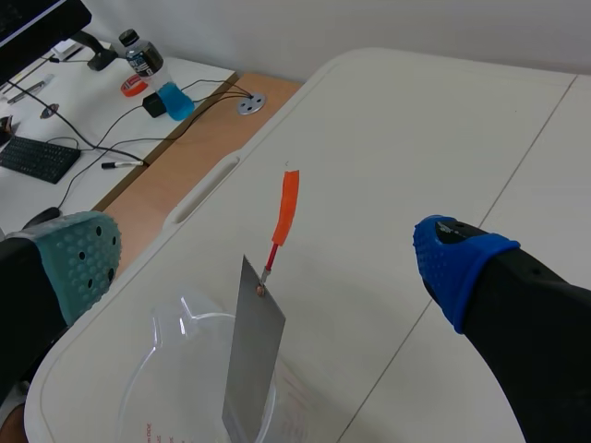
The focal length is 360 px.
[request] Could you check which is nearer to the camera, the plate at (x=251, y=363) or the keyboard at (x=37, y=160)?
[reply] The plate.
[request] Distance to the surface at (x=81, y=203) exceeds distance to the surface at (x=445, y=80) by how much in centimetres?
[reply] About 47.0 cm.
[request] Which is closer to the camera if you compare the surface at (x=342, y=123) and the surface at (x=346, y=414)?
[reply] The surface at (x=346, y=414).
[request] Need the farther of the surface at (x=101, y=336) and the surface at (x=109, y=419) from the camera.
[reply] The surface at (x=101, y=336).
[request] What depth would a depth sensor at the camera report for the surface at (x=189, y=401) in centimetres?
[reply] About 28.3 cm.
